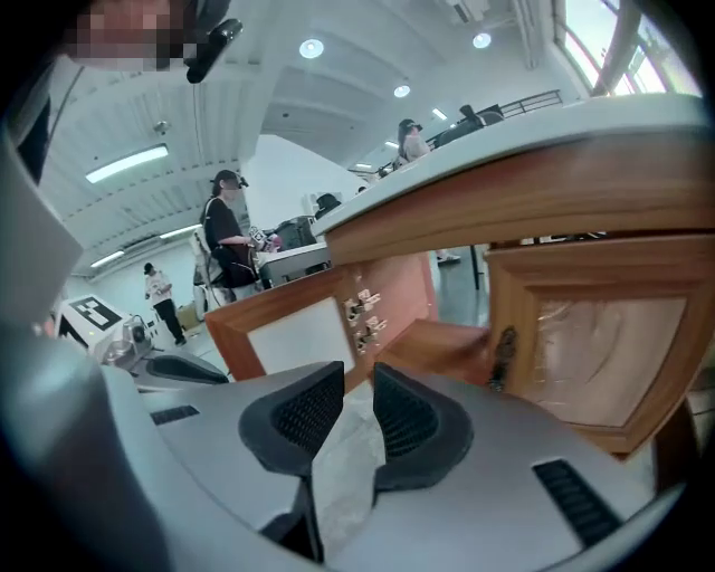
Say the depth of the surface at (296, 315). Answer in centimeters.
28.9 cm.
If you measured from the camera, would the surface at (306, 162) or the surface at (355, 242) be closer?
The surface at (355, 242).
Relative to the camera, is the surface at (242, 268) nearer than the surface at (291, 191)?
Yes.
Looking at this photo, what's the depth of the surface at (332, 190)? Answer in centimeters.
401.6 cm.
I need to know if the surface at (210, 253) is closer than 50 cm to the camera.
No.
